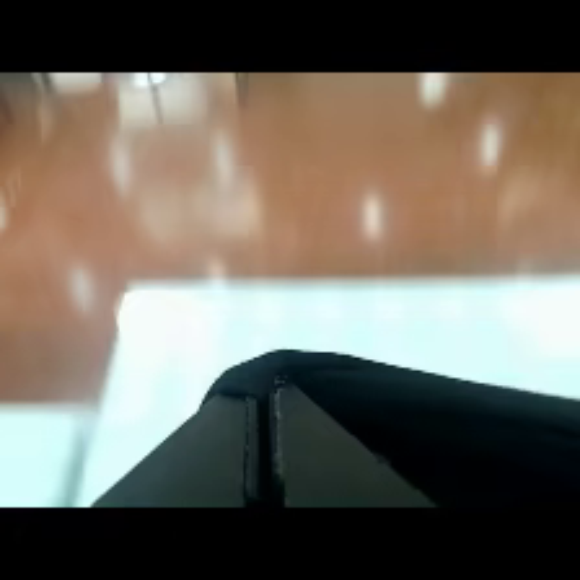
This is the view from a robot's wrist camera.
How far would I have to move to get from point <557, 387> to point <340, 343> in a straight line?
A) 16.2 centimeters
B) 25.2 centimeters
B
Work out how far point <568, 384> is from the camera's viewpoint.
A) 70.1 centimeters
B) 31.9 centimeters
A
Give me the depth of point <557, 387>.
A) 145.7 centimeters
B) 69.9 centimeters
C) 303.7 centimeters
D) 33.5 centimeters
B
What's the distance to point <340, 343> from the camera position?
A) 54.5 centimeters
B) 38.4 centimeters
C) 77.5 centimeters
C
